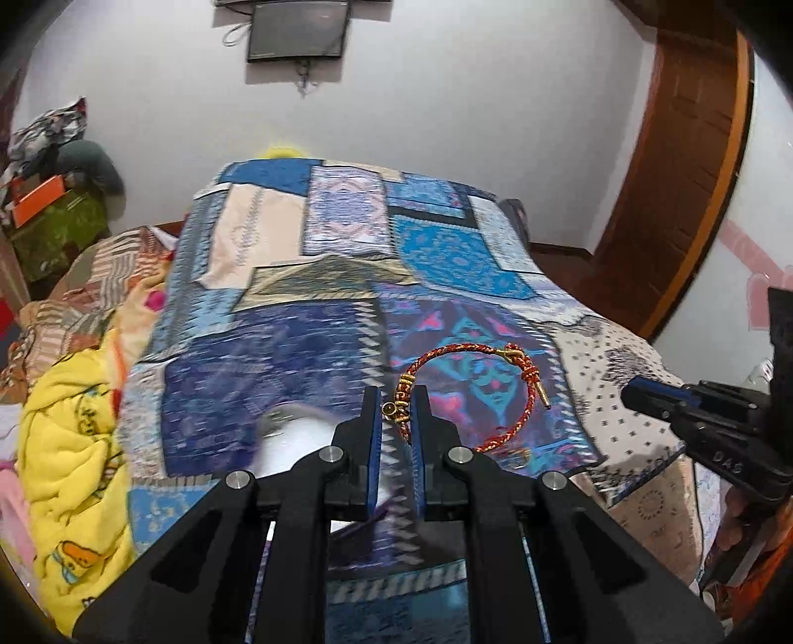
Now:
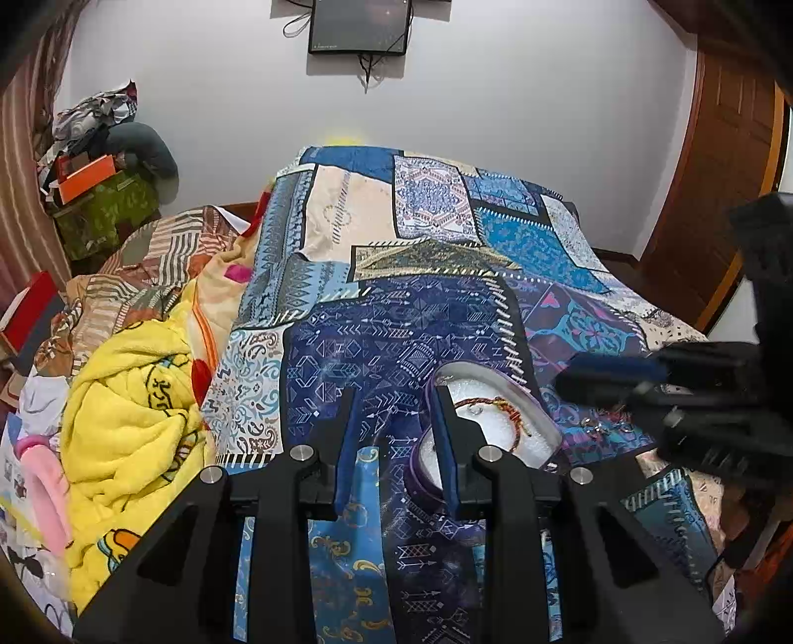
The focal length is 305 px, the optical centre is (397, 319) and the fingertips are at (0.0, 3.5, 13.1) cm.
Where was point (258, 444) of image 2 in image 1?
[149, 469]
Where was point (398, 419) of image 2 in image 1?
[240, 455]
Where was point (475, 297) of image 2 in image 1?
[338, 326]
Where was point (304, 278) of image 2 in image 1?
[193, 310]
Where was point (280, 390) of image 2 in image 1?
[161, 422]
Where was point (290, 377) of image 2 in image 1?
[165, 411]
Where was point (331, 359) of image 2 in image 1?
[194, 395]
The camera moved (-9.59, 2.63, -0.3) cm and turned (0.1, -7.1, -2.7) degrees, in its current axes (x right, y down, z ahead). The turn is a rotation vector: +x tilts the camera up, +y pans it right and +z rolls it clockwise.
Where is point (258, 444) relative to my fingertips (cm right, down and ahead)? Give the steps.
Match in image 1: (149, 469)
Lens distortion: too large to triangulate
Depth ≈ 21.1 cm
Right of the camera ≈ -11.1 cm
Down from the camera ≈ 10.0 cm
From the fingertips = (right, down, depth) - fingertips = (-11.1, 10.0, 21.1) - (0.0, 3.5, 13.1) = (-11.1, 6.5, 8.0) cm
Between the fingers? no
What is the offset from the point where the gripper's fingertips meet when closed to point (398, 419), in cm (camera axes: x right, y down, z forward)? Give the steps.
Match in image 1: (240, 455)
Lens distortion: too large to triangulate
Depth ≈ 20.1 cm
Right of the camera ≈ 0.0 cm
Down from the camera ≈ 6.9 cm
From the fingertips = (right, down, depth) - fingertips = (0.0, 6.9, 20.1) - (0.0, 3.5, 13.1) = (0.0, 3.4, 7.0) cm
Between the fingers? no
